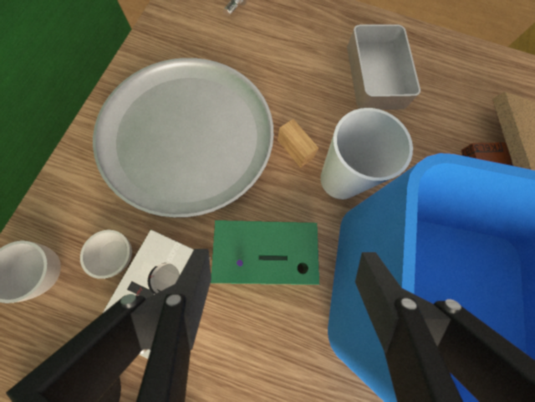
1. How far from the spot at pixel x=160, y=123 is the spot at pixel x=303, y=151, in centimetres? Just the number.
19.1
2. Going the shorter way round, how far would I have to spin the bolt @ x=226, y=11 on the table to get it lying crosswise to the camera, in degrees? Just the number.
57
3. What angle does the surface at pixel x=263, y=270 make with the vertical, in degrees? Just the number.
90
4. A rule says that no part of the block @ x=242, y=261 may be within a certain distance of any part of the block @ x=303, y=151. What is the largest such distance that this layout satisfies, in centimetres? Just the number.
7.8
